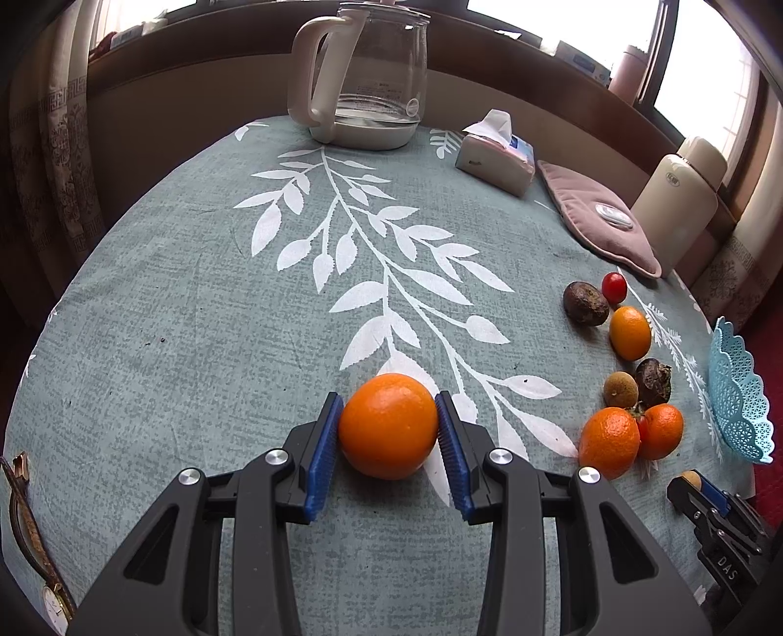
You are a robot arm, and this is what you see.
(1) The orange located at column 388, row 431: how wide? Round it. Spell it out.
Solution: three centimetres
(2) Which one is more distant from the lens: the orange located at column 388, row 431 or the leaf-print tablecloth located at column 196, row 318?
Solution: the leaf-print tablecloth
